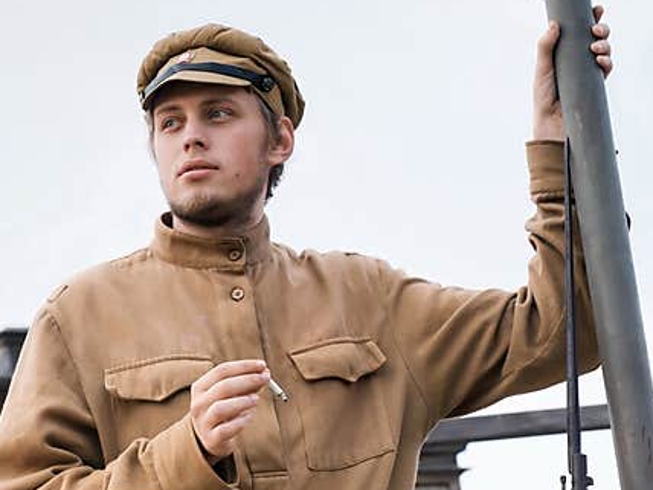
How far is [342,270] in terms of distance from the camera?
10.0 ft

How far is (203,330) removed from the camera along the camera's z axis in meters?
2.84

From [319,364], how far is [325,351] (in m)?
0.03

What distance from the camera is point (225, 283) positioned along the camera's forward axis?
291 centimetres

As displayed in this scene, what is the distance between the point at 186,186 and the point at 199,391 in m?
0.44

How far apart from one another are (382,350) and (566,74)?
1.66 ft

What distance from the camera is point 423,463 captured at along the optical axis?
7.46 m

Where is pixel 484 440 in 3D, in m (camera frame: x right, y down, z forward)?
(0.52, 0.65, 6.27)

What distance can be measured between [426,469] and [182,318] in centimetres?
474

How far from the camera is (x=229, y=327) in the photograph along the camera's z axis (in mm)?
2855

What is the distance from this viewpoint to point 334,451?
2.80 m

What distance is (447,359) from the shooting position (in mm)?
2967

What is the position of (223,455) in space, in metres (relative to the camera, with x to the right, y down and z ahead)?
(-0.14, 0.28, 2.54)

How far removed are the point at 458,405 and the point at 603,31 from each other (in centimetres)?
63

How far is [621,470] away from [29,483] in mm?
853

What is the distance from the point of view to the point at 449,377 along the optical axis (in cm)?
298

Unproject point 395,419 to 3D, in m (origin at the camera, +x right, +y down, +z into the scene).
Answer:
(0.11, 0.27, 2.89)

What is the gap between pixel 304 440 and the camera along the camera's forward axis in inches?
109
